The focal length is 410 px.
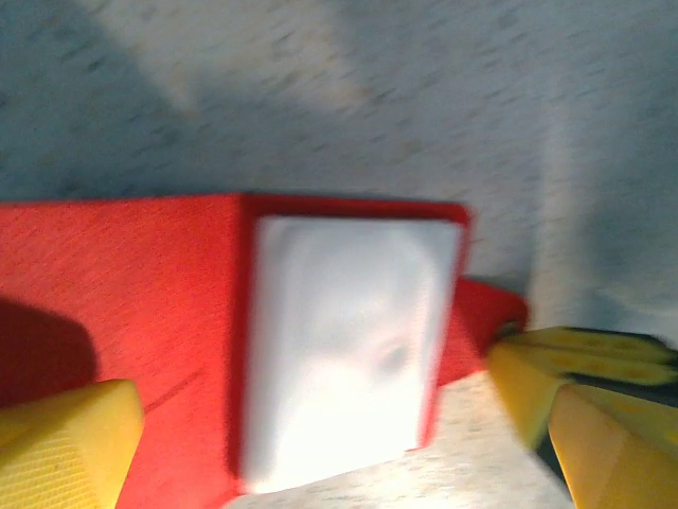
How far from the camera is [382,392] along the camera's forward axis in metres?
0.154

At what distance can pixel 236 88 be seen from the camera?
11.2 cm

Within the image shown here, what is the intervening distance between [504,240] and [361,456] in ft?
0.341

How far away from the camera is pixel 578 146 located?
17.6 cm

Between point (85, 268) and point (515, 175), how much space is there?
0.152 meters

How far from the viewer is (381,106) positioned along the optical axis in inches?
5.19

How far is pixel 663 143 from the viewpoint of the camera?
202 mm

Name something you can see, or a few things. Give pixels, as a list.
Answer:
- pale clear pocket (339, 350)

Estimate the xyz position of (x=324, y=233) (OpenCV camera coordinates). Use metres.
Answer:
(-0.004, -0.006, 0.127)

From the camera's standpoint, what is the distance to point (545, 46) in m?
0.154

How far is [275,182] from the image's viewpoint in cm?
12.4

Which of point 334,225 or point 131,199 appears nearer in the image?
point 131,199

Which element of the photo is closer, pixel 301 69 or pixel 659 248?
pixel 301 69

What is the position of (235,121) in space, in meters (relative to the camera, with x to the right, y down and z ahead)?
(-0.029, -0.037, 0.114)

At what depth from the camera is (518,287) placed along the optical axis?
18.3cm

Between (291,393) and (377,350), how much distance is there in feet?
0.111

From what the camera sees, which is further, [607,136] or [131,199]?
[607,136]

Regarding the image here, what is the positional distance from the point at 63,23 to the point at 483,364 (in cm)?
18.6
